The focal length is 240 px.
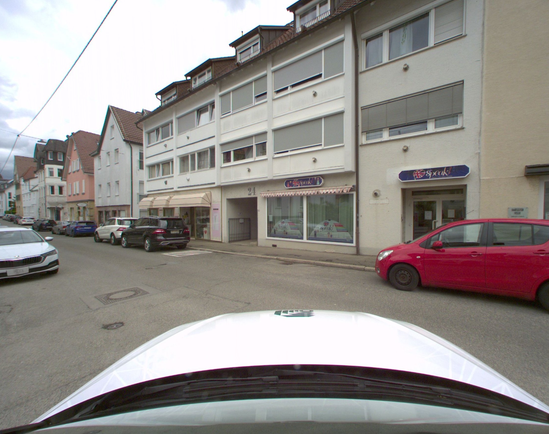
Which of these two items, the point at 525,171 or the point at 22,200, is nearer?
the point at 525,171

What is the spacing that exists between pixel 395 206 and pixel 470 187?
2.25 metres

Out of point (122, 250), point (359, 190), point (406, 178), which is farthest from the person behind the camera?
point (122, 250)

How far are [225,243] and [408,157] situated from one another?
1044 cm

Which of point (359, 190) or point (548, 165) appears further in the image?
point (359, 190)

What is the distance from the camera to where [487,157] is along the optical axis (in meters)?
6.69

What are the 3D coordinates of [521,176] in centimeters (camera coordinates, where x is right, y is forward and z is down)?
(692, 623, -112)

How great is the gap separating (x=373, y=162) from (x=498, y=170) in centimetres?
367

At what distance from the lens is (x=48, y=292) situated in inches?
234

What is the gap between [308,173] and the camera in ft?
33.9

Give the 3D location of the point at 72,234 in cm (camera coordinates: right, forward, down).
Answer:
(-1782, 2243, 154)

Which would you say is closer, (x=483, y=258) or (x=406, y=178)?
(x=483, y=258)

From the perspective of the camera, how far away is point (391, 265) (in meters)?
5.35

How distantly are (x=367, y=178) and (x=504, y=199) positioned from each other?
4.09 metres

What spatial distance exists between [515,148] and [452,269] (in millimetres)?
4842

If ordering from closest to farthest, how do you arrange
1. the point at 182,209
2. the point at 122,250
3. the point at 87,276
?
the point at 87,276
the point at 122,250
the point at 182,209

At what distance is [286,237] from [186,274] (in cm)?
561

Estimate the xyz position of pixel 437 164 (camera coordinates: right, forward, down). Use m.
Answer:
(5.39, 7.53, -1.72)

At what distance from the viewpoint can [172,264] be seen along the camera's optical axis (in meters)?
8.76

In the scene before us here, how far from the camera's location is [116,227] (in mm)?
15203

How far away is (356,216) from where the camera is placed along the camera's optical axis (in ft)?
30.2

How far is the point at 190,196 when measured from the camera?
1576 centimetres

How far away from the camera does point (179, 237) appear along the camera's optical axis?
12.5 meters
